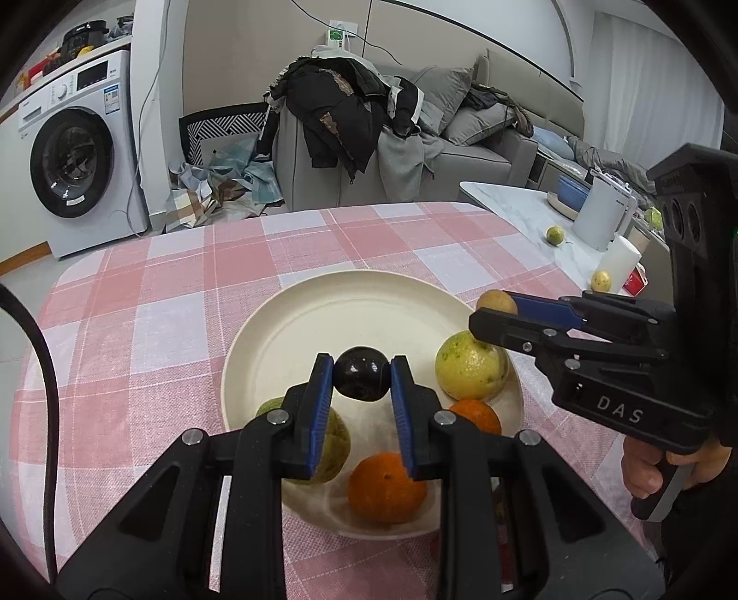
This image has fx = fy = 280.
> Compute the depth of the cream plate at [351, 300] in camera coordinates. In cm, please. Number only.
22.8
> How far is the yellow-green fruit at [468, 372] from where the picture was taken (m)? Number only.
0.153
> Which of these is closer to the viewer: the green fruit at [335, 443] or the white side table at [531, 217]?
green fruit
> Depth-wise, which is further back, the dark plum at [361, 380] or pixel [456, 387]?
pixel [456, 387]
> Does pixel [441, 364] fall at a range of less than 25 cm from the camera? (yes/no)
Yes
